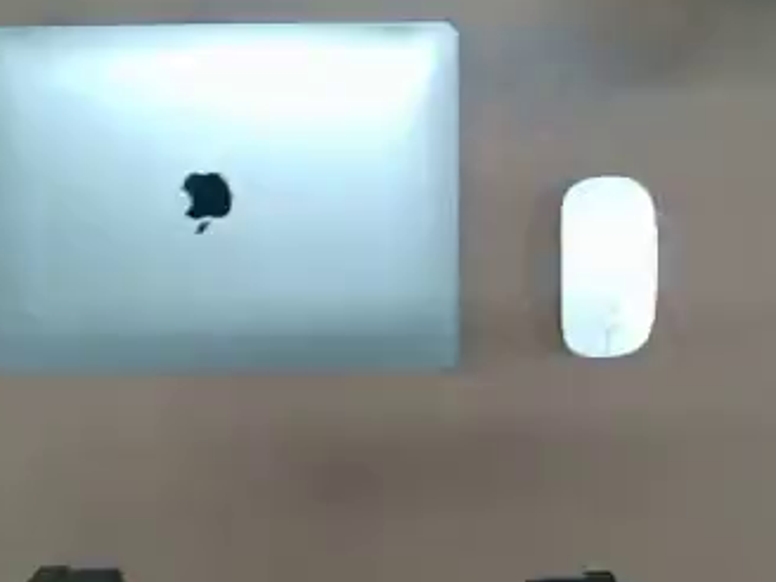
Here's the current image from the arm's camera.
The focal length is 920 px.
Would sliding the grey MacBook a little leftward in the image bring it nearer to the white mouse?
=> no
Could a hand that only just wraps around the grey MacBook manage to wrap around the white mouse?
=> yes
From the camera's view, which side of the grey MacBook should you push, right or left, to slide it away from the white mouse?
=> right
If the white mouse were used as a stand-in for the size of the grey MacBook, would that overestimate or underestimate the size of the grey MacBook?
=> underestimate
